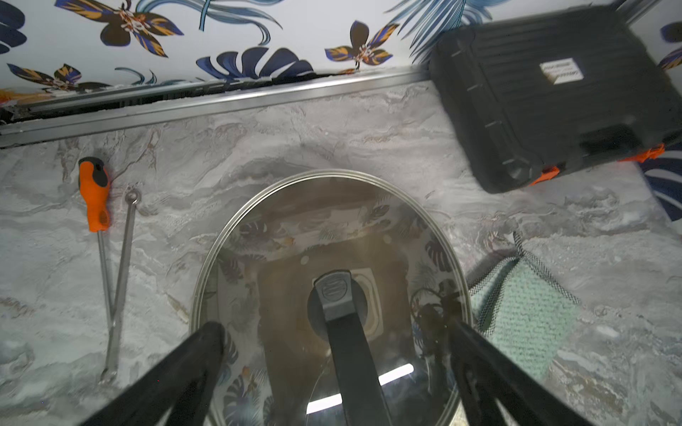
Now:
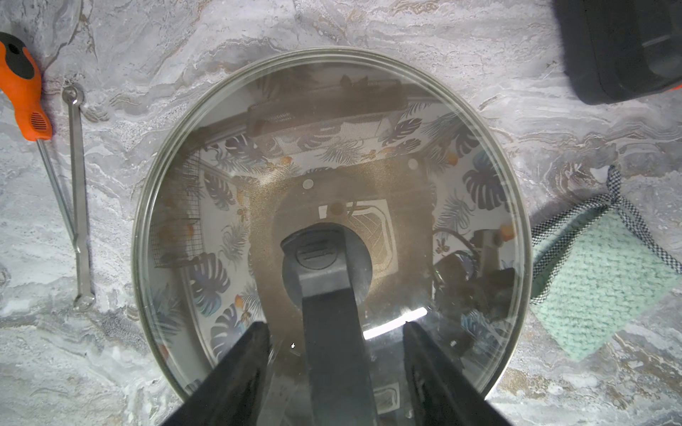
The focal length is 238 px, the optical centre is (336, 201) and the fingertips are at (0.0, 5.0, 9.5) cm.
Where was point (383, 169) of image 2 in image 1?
[365, 243]
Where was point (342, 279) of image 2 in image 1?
[351, 306]
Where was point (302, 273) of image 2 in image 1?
[325, 303]
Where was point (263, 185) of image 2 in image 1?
[268, 262]
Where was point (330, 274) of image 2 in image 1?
[343, 303]
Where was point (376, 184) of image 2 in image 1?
[361, 256]
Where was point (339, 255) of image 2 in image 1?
[348, 289]
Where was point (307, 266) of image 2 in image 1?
[328, 298]
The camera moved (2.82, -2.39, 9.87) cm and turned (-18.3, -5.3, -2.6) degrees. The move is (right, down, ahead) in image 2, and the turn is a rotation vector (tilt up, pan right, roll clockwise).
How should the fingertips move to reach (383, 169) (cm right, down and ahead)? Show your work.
Match in image 1: (365, 243)
Lens distortion: small
Corrected for the turn = (365, 243) rotated by (18.3, 5.3, 2.6) degrees = (387, 168)
Shift in x = 387 - 383 = 4 px, too small to triangulate
Depth by eye: about 26.2 cm
Right of the camera = (x - centre x) * depth / focal length = (383 - 336) * 26.2 / 238 = 5.2 cm
Down from the camera = (y - centre y) * depth / focal length = (169 - 201) * 26.2 / 238 = -3.5 cm
Offset = (right, down, depth) - fingertips = (5.2, -3.5, 26.2) - (0.0, 5.0, 9.5) = (5.2, -8.5, 16.7) cm
Would the fingertips close on that exact spot? no
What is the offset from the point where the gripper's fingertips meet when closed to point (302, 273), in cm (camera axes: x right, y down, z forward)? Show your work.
Match in image 1: (325, 303)
Lens distortion: small, but non-square pixels can throw off triangulation
Depth by eye: about 13.8 cm
Right of the camera: about -2.0 cm
Down from the camera: about 3.9 cm
Offset = (right, down, depth) - fingertips = (-2.0, 3.9, 13.8) - (0.0, 5.0, 9.5) = (-2.0, -1.1, 4.3) cm
Would the fingertips close on that exact spot? no
